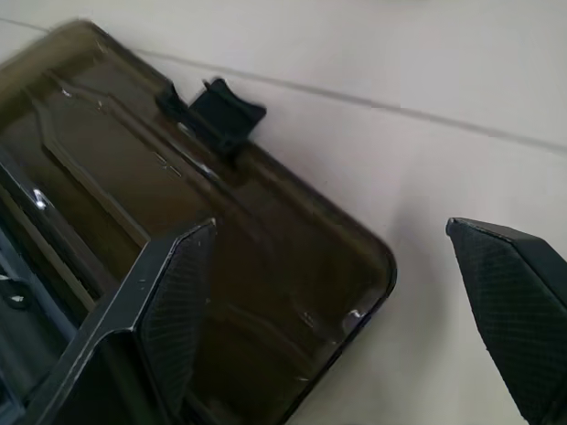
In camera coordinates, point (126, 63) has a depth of 185 mm.
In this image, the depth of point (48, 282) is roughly 131 mm.
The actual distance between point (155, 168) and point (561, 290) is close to 150 mm.
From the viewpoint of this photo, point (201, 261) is 84 mm away.
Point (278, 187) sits 146 mm from the camera.
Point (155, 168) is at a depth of 162 mm.
